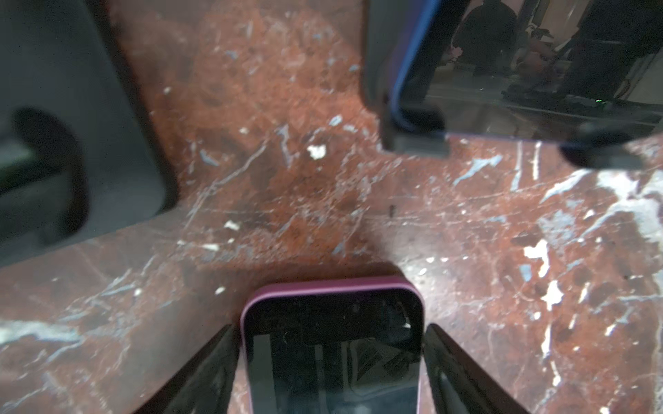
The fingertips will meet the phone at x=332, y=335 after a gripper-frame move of 0.1cm right, 0.6cm up and 0.4cm back.
